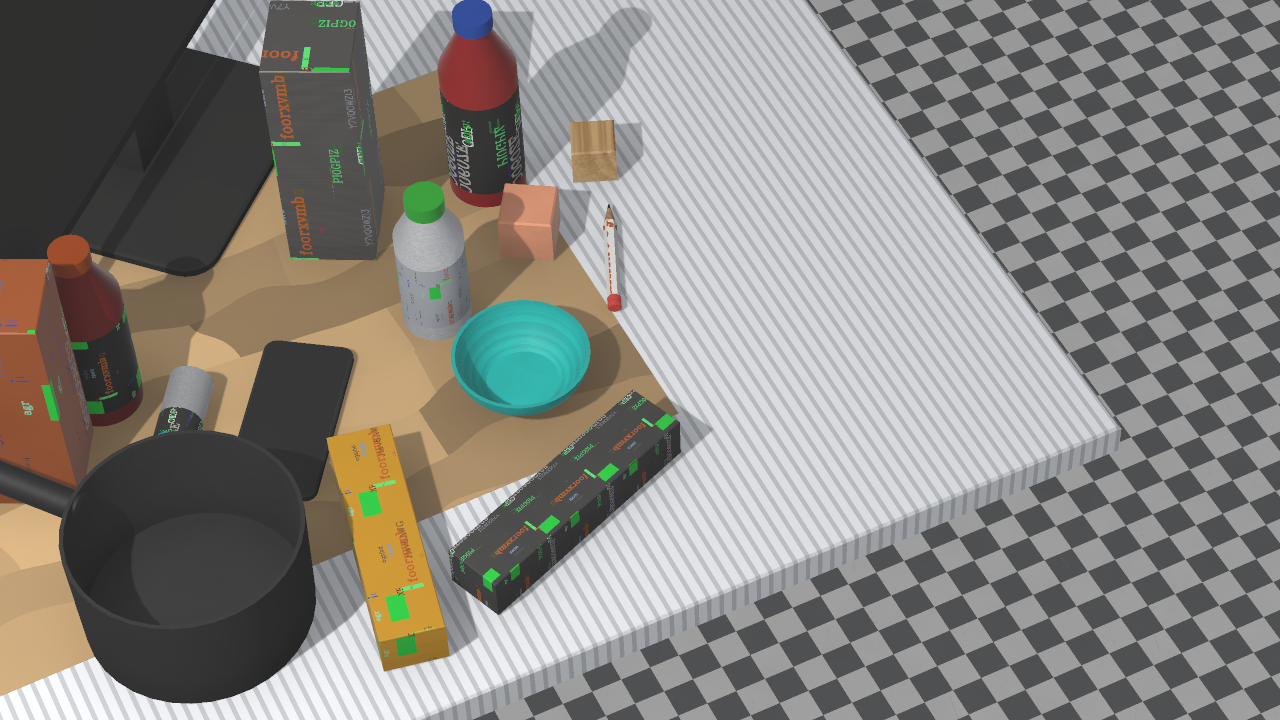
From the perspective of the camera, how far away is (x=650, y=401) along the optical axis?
97.18 inches

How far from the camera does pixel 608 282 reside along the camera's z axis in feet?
8.31

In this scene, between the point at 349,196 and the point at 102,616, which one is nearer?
the point at 102,616

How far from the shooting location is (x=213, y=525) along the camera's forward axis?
94.62 inches

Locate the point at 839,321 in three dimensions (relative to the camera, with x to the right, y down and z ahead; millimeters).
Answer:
(151, -29, 2512)

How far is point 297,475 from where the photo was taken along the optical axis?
7.954 ft

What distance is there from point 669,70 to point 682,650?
904 mm

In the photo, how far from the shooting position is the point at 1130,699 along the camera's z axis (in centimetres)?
335.9

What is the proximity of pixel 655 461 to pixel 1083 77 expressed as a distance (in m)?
1.63

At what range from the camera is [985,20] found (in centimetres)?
396.9

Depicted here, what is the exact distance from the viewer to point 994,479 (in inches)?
95.08

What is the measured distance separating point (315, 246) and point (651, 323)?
10.52 inches

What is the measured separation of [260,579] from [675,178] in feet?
1.59

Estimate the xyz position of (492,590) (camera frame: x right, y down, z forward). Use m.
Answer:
(-0.103, 0.162, 2.331)

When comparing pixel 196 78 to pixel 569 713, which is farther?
pixel 569 713

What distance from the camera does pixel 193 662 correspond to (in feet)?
7.45

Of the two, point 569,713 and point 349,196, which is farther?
point 569,713
